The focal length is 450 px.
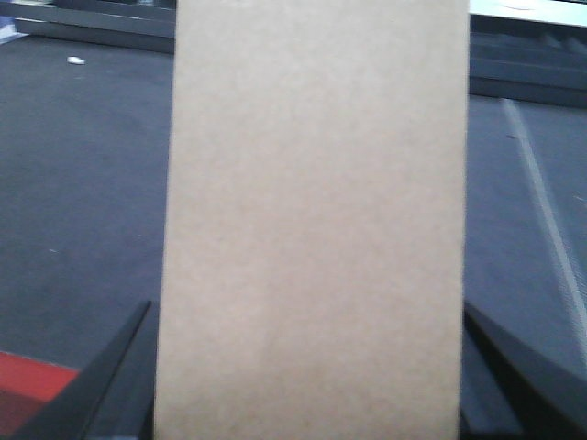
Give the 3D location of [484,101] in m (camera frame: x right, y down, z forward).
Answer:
(0.430, -0.234, 1.029)

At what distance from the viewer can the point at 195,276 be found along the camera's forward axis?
3.19 inches

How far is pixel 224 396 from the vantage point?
80 mm

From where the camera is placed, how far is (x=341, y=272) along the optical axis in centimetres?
8.0

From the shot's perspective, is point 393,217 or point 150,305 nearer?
point 393,217

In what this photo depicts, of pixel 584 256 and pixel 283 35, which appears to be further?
pixel 584 256

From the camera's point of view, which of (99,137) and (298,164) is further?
(99,137)

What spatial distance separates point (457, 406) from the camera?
80 millimetres

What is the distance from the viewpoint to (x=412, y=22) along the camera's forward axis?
82 millimetres

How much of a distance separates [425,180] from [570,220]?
0.722 m

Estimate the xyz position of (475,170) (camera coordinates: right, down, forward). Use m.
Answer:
(0.318, -0.061, 0.796)

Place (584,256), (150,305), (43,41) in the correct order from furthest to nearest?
(43,41), (584,256), (150,305)

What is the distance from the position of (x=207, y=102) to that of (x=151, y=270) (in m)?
0.508

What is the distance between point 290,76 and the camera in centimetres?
8.1

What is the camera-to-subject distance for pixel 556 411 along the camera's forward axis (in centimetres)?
6.5

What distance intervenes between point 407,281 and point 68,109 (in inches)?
38.76

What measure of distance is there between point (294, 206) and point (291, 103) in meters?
0.019

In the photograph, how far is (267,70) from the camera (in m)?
0.081

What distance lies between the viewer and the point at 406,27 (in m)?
0.082

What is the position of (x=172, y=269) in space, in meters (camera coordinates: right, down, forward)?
(-0.022, 0.012, 0.082)

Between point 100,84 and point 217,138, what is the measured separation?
3.504 ft

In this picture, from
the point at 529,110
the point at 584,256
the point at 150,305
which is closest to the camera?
the point at 150,305

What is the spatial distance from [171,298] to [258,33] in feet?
0.165
